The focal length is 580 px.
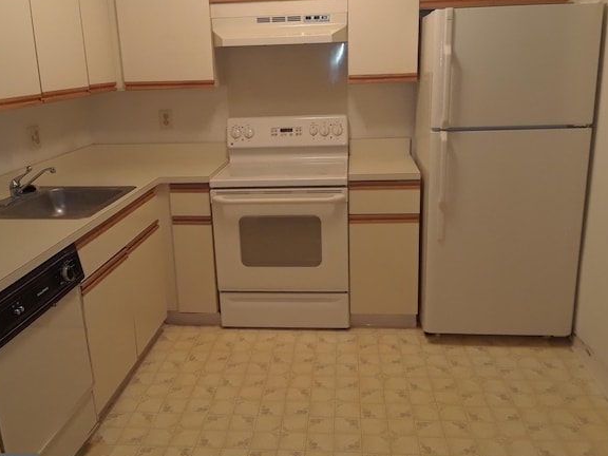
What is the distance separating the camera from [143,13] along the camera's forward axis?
2971 millimetres

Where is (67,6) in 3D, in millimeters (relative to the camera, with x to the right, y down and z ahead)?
(-1058, -987, 2555)

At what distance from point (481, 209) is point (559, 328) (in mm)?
733

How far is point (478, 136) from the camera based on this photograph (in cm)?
260

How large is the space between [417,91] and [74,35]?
1.78m

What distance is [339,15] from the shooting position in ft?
9.55

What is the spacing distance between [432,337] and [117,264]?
5.30 feet

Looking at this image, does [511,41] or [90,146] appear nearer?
[511,41]

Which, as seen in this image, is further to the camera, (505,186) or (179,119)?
(179,119)

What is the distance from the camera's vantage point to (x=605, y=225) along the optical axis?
2495 mm

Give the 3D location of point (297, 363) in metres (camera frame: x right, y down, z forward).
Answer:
(-0.03, 0.66, 2.79)

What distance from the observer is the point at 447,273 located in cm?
281

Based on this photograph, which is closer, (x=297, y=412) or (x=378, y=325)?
(x=297, y=412)

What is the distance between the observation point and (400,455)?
2.15 m

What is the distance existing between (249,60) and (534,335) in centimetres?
214

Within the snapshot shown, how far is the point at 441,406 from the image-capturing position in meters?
2.43

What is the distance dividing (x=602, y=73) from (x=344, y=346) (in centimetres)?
172

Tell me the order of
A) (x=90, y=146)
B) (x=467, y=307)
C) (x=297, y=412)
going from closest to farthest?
(x=297, y=412) → (x=467, y=307) → (x=90, y=146)

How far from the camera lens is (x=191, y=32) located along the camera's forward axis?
117 inches

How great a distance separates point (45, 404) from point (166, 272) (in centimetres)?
130

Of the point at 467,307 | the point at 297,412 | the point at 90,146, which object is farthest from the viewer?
the point at 90,146

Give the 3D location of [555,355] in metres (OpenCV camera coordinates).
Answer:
(1.22, 0.61, 2.81)

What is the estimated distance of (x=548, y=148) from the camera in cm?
260
